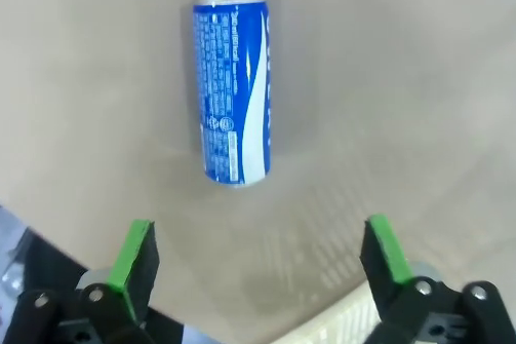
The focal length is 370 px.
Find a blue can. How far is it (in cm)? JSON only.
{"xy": [232, 25], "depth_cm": 22.9}
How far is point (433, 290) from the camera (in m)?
0.09
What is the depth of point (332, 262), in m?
0.36
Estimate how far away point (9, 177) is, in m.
0.33
